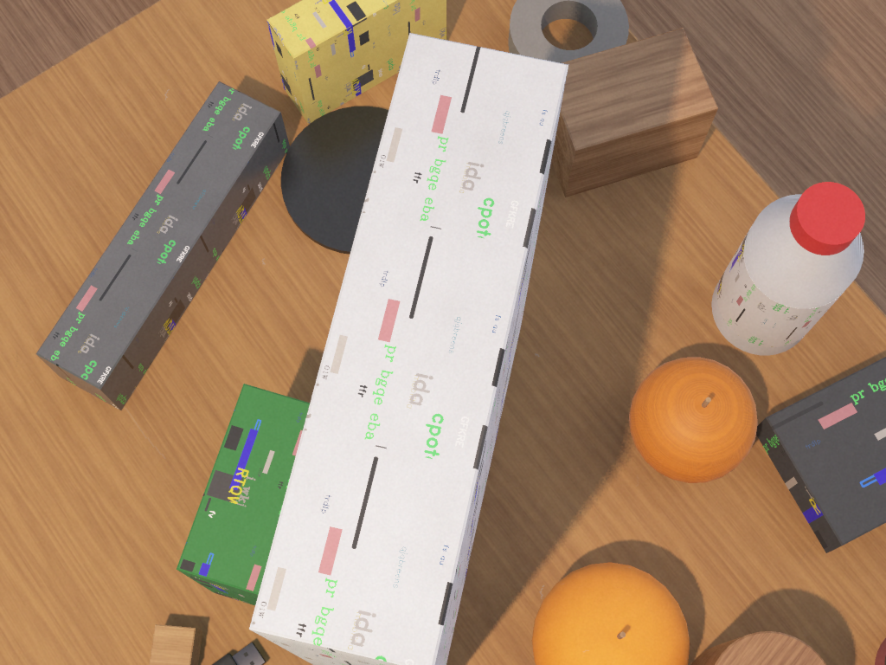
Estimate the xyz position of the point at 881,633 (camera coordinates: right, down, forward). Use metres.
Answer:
(0.217, 0.149, 0.622)

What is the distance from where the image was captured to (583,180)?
68.0 centimetres

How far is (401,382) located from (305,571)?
0.062 metres

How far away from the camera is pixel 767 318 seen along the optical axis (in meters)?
0.616

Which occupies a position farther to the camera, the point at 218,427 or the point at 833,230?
the point at 218,427

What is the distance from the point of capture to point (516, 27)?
707 millimetres

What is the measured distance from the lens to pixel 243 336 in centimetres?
67.1

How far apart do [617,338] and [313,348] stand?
162 mm

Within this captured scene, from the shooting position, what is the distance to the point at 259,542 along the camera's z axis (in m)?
0.544

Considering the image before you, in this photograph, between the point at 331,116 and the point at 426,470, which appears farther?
the point at 331,116

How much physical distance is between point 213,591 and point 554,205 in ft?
0.900

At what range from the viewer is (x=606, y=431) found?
654 mm

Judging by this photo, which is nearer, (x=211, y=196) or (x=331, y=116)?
(x=211, y=196)

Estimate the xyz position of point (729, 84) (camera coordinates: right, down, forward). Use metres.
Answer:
(0.373, -0.323, 1.633)

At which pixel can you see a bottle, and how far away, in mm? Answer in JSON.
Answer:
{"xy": [790, 268], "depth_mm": 574}

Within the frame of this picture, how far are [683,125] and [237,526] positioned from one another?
1.008 ft

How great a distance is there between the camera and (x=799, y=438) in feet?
2.049

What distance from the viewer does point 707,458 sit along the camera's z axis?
600 mm
